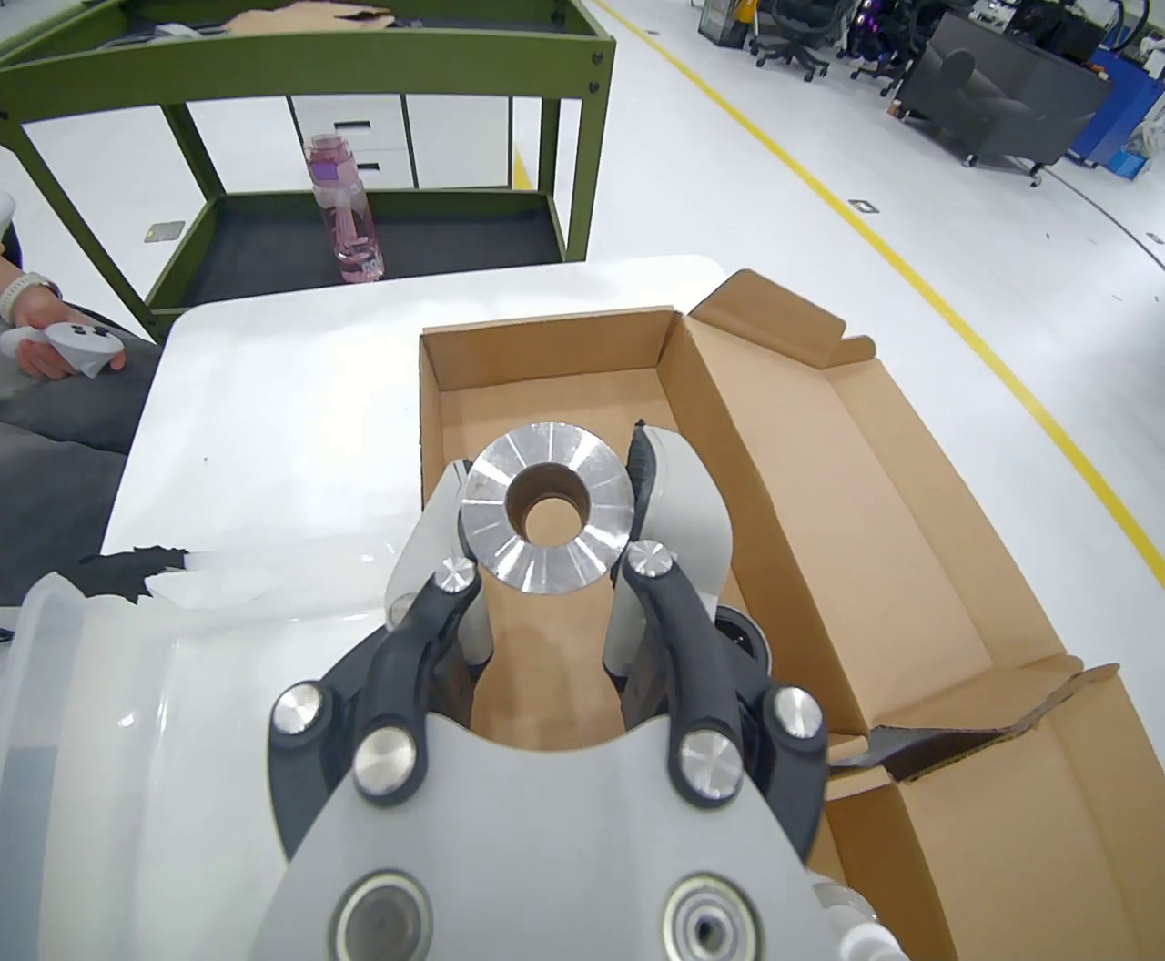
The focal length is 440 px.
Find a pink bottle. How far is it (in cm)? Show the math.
Pixel: (341, 198)
Edge pixels: (323, 215), (367, 200)
Size in pixels = sqrt((367 - 323)^2 + (215 - 200)^2) = 46 px
Real size: about 7.2 cm
Distance = focal length * real size / size in pixels = 440 * 7.2 / 46 = 68.9 cm
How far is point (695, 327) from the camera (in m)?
0.361
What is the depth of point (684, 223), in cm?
170.1
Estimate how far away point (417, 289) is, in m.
0.461
